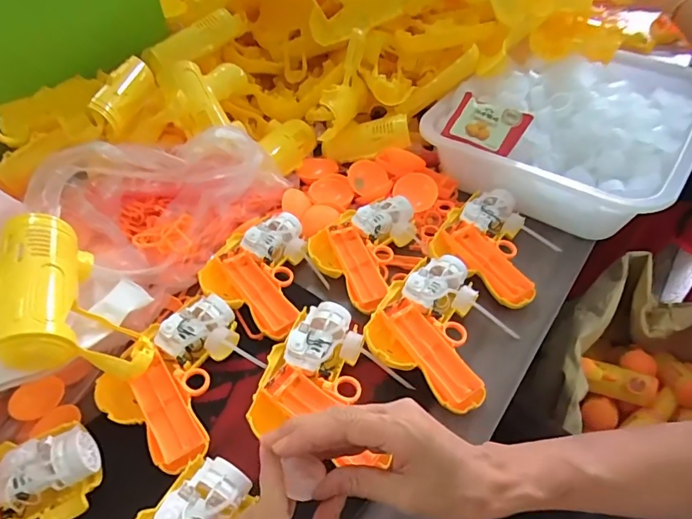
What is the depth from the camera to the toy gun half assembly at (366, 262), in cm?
51.8
